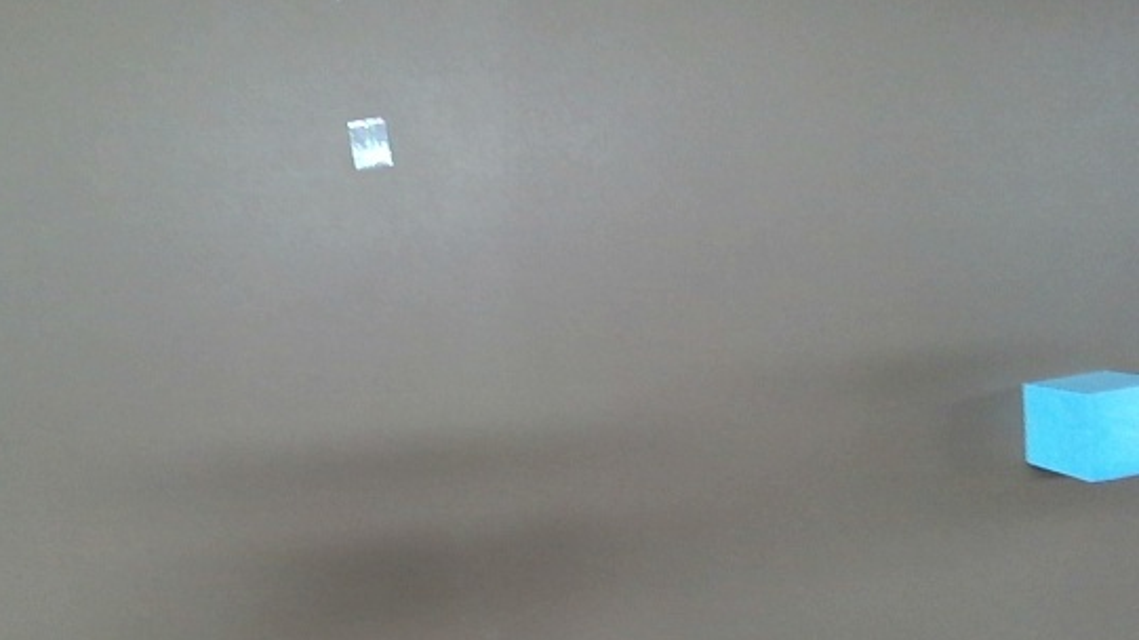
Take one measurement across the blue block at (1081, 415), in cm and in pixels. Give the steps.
Physical size ≈ 7.1 cm
Edge pixels: (1081, 375), (1081, 478)
Apparent size = 478 − 375 = 103 px
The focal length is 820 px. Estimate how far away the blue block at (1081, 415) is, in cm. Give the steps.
Distance = focal length × physical size / apparent size = 820 × 7.1 / 103 = 56.5 cm
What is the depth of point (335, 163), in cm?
52.9
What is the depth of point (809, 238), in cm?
55.0
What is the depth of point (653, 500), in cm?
57.4
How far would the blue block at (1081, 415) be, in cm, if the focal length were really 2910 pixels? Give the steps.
Distance = focal length × physical size / apparent size = 2910 × 7.1 / 103 = 200.6 cm
